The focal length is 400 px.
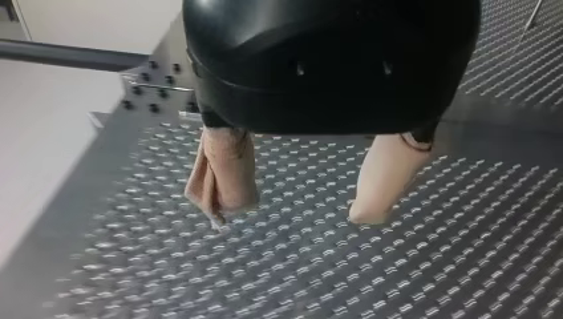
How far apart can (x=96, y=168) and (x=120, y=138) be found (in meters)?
0.046

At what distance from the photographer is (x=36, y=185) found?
53.06 inches

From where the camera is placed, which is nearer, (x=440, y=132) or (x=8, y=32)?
(x=440, y=132)

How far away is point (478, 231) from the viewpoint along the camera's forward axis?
0.364 metres

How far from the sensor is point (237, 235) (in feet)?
1.111

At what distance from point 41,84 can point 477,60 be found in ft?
5.807

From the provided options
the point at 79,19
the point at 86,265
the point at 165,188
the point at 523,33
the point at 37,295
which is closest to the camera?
the point at 37,295

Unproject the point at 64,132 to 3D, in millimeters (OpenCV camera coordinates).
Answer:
(-846, -152, 1546)

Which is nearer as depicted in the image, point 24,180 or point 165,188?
point 165,188

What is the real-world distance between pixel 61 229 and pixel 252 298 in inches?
6.59

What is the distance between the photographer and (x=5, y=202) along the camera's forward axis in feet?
4.230

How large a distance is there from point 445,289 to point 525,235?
0.107 meters

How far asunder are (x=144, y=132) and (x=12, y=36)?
5.946 ft

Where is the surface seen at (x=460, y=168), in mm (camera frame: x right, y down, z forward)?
(182, -4, 424)

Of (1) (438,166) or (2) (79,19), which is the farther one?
(2) (79,19)

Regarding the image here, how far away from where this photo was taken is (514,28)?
0.696 metres

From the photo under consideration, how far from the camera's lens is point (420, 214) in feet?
1.224

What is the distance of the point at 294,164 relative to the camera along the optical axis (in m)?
0.408

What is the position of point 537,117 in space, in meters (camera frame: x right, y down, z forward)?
(0.312, -0.068, 0.504)

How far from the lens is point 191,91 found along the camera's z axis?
481mm

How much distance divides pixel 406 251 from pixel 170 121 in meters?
0.278

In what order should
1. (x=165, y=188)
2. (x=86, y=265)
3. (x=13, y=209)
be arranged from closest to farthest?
(x=86, y=265) < (x=165, y=188) < (x=13, y=209)

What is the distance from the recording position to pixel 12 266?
30.2 centimetres
